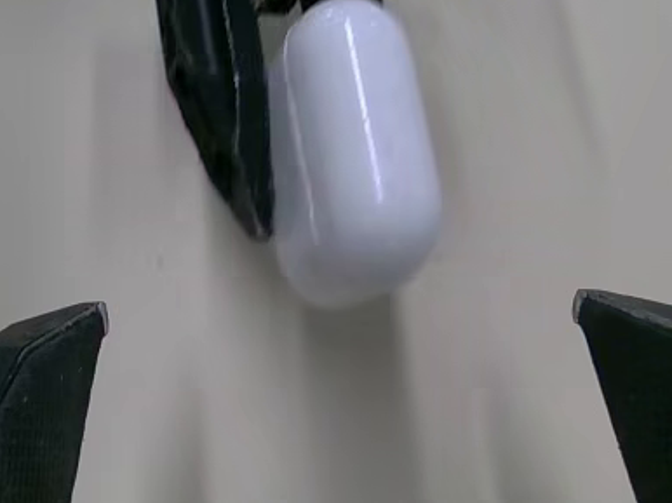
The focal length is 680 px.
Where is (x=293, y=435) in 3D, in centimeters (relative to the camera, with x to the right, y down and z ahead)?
(-1.1, 4.8, 17.4)

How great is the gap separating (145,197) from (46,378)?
0.388 feet

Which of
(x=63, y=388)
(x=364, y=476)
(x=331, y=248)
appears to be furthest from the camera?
(x=364, y=476)

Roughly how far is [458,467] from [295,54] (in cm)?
11.3

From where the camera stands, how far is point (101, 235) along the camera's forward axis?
0.18m

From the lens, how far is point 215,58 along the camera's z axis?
0.14 m

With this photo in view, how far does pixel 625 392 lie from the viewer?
0.09m

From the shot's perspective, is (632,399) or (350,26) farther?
(350,26)

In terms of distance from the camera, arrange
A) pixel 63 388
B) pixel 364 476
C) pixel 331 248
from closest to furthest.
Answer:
1. pixel 63 388
2. pixel 331 248
3. pixel 364 476

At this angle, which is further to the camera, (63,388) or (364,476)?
(364,476)

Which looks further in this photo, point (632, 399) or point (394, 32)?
point (394, 32)

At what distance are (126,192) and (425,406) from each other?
10.2cm

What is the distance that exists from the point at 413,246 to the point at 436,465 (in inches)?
3.10

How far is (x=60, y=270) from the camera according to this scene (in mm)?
178

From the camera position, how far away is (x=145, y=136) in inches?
7.65

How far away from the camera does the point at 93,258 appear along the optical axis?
0.592 ft

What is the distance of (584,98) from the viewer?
227 mm

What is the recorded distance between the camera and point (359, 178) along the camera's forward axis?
12.4 cm

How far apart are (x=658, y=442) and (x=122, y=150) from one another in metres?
0.16

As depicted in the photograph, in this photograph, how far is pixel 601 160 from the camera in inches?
8.66

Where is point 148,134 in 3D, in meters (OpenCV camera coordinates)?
(-0.055, -0.034, 0.195)

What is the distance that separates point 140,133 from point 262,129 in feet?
0.24

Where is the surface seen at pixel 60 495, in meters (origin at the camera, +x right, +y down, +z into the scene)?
(-0.033, 0.029, 0.079)
